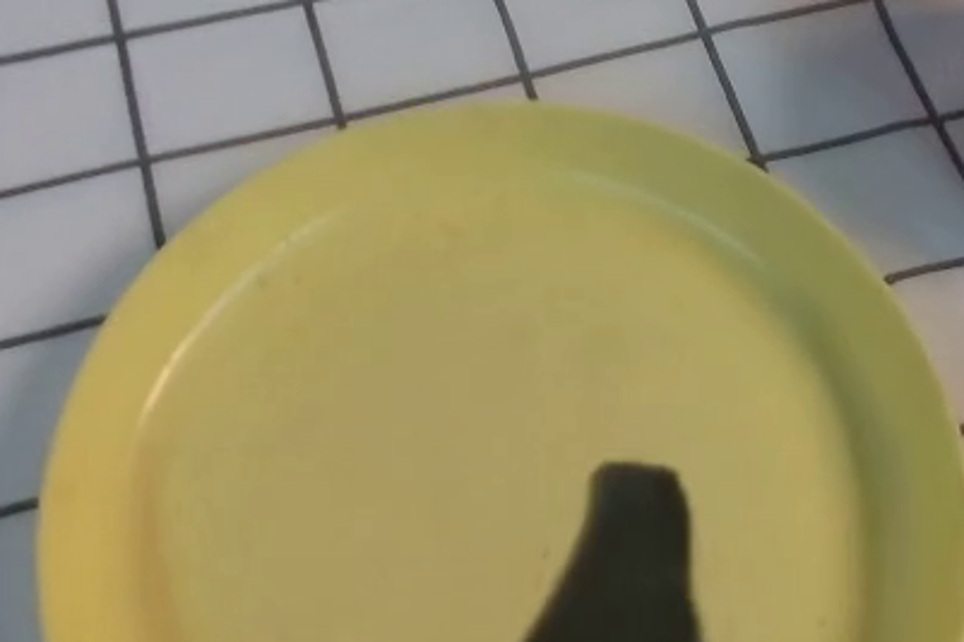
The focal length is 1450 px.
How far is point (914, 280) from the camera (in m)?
0.34
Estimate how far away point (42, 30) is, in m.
0.38
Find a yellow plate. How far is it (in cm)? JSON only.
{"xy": [344, 412], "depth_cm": 31.9}
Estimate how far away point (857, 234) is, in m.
0.34
